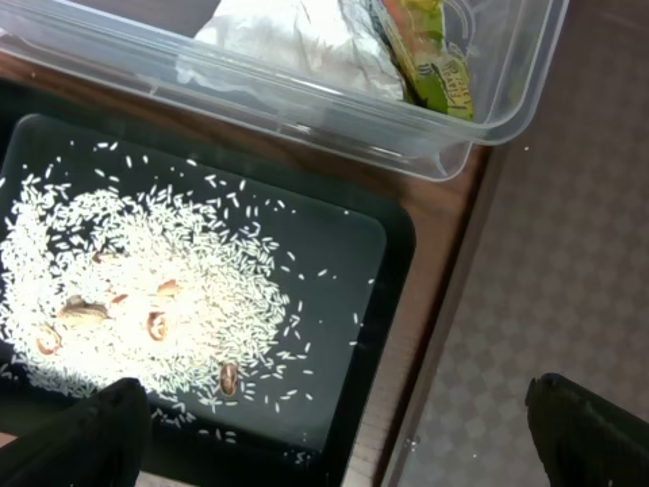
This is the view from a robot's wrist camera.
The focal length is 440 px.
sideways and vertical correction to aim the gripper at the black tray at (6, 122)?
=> 21 centimetres left, 2 centimetres up
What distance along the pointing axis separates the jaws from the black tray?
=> 21 centimetres
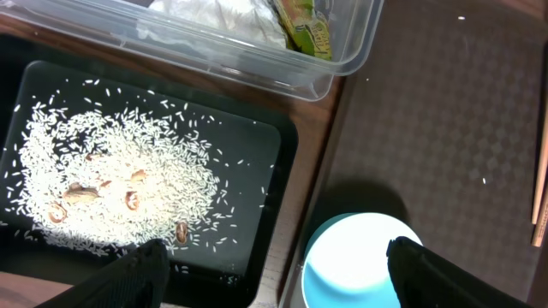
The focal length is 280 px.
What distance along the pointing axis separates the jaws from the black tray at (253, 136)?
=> 19 centimetres
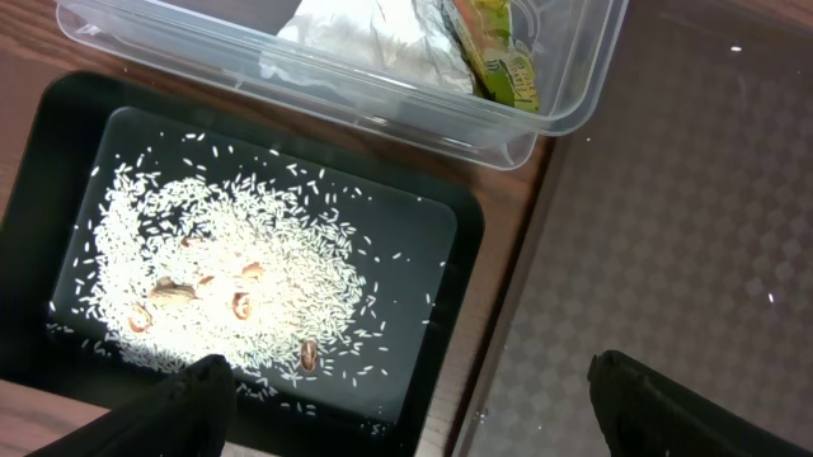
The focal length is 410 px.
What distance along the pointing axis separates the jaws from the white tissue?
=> 22 centimetres
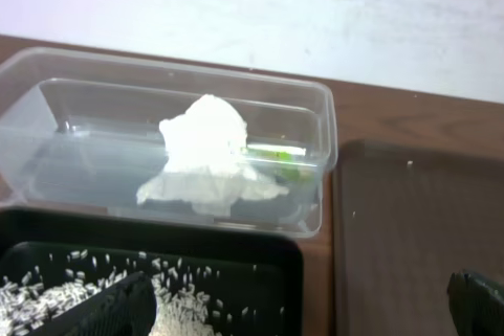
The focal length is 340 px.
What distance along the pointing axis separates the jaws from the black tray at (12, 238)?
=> 17 centimetres
